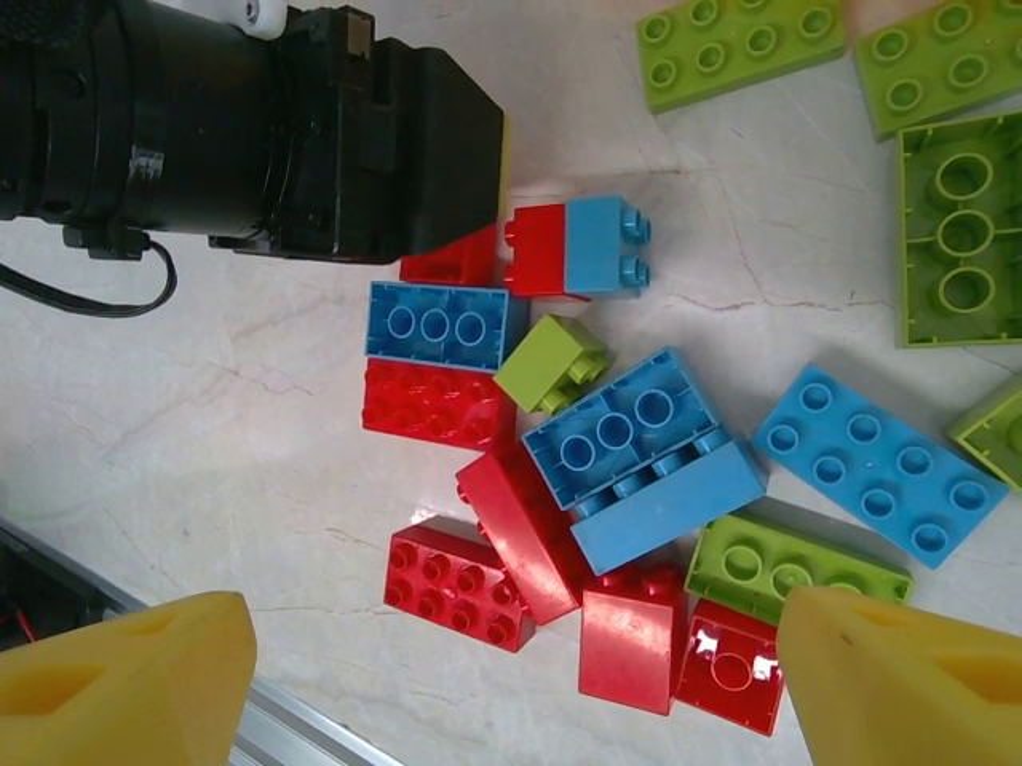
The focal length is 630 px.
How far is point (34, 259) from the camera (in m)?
0.400
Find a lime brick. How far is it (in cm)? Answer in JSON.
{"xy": [751, 562], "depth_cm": 21.4}
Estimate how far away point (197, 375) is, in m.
0.339
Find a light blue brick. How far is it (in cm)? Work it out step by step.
Pixel: (655, 415)
Edges: (597, 390), (643, 467)
Size in pixels = sqrt((643 - 597)^2 + (467 - 390)^2) = 90 px
Actual size ≈ 3.2 cm
Depth = focal length * actual size / size in pixels = 630 * 3.2 / 90 = 22.4 cm
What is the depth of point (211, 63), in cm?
14.9
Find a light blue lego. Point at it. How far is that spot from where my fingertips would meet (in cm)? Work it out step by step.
Where the fingertips would meet: pixel (513, 621), depth ≈ 9.3 cm
Light blue lego: pixel (609, 232), depth ≈ 20.9 cm
Forward = object depth - fingertip depth = 20.9 - 9.3 = 11.6 cm
Right of the fingertips ≈ 3.4 cm
Down from the fingertips ≈ -8.6 cm
Straight-line distance = sqrt(forward^2 + right^2 + down^2) = sqrt(11.6^2 + 3.4^2 + (-8.6)^2) = 14.8 cm
